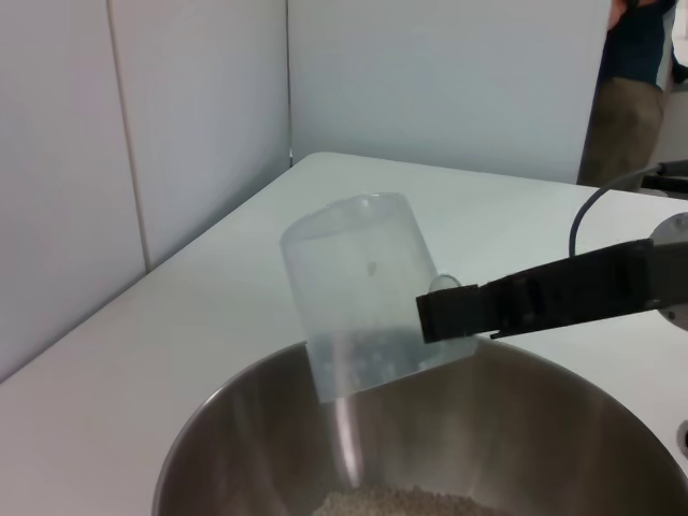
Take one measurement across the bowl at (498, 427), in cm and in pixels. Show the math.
Actual size ≈ 20.5 cm
Edge pixels: (184, 428), (646, 428)
Apparent size = 646 − 184 = 462 px
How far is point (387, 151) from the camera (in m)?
0.905
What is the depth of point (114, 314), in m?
0.543
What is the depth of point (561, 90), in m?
0.787
